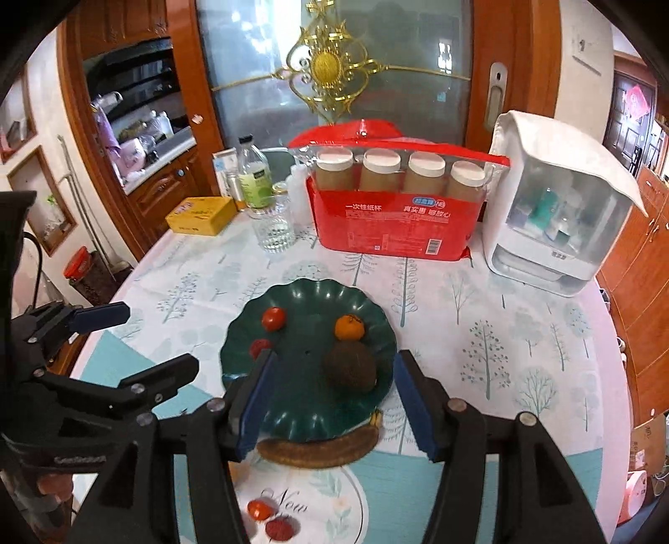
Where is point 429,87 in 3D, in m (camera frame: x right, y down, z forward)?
(0.188, -0.401, 0.369)

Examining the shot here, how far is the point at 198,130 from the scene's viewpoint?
1.714 feet

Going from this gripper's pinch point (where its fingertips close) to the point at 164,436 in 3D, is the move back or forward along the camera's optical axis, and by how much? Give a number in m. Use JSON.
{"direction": "back", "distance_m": 0.070}

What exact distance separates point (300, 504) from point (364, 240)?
414 mm

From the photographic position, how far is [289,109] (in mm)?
485

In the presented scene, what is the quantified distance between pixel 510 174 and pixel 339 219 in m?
0.290

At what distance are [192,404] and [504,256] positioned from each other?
0.571 meters

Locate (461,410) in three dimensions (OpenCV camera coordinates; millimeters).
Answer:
(43, 41, 72)

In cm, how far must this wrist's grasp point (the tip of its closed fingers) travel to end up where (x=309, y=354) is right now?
22.5

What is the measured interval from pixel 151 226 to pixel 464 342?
1.556 meters

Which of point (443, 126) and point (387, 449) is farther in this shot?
point (443, 126)

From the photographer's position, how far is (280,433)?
10.19 inches

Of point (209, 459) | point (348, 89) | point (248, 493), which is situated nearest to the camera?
point (209, 459)

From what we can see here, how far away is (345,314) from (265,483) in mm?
263

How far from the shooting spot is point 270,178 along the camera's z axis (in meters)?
0.543

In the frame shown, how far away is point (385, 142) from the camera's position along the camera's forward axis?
309mm

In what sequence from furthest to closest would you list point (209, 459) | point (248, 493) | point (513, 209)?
point (513, 209) → point (248, 493) → point (209, 459)

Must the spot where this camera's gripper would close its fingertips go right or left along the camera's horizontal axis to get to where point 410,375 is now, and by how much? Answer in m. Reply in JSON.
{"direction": "right", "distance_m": 0.029}

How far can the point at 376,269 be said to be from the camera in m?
0.445

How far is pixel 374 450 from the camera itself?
25.9 cm

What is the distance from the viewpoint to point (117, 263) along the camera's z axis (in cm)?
115.4

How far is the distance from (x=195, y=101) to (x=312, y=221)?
0.468 meters

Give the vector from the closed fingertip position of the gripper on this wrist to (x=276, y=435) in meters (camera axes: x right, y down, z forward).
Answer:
(-0.069, 0.134, 0.126)

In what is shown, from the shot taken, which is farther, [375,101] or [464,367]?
[375,101]

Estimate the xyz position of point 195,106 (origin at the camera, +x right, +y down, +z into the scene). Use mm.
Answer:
(-367, -475, 466)

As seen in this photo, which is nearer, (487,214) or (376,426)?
(376,426)

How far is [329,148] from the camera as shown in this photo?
1.092ft
